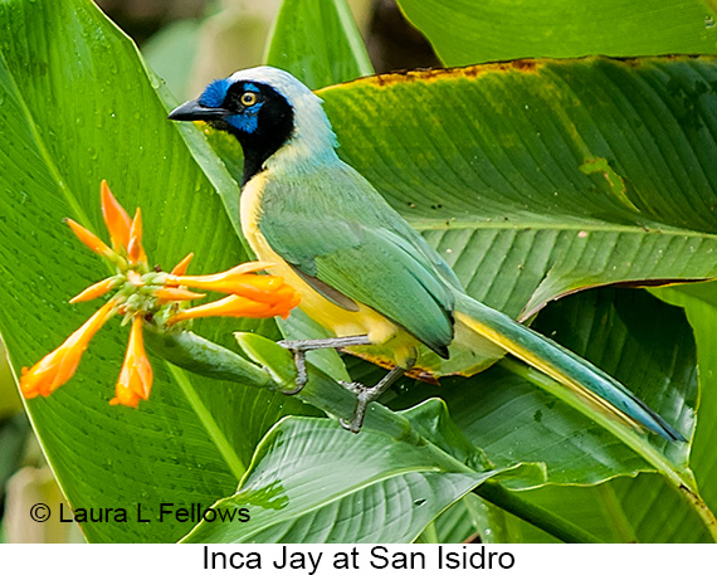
To fit around the green jay bird, the fingers should spread 0.085 m.
The large green leaf at (354,488) sits 0.610 m from the camera.
From one end to the other, the green jay bird is roughly 0.295 m.
Relative to the camera, the green jay bird sits at a depth of 0.640 m.
